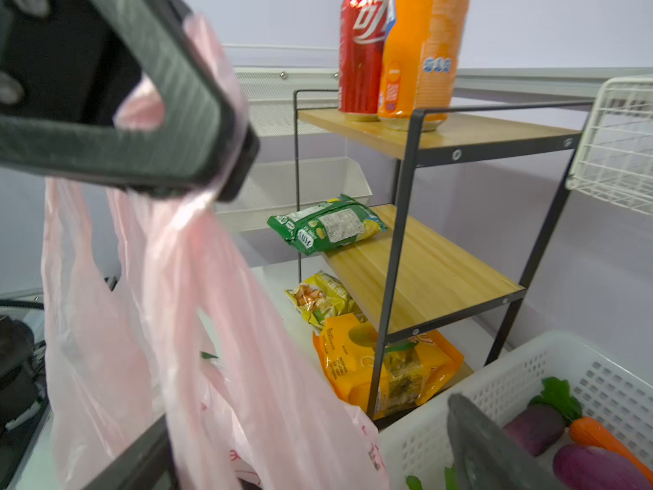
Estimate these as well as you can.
**Question:** After the wrist spins the camera 180 degrees about its viewing axis, where does the eggplant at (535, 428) appear, right or left?
**Answer:** left

**Question:** Starting your eye at the green snack packet at (336, 223) in the image and moving it to the eggplant, does your gaze move left or right?
**Answer:** right

**Question:** After rotating the image 180 degrees, would the eggplant be shown lower than the green snack packet at (336, 223)?
**Answer:** no

**Question:** Which would be the incorrect pick if the instruction was 'take the one on the left in this view', the green snack packet at (336, 223) or the carrot?
**Answer:** the carrot

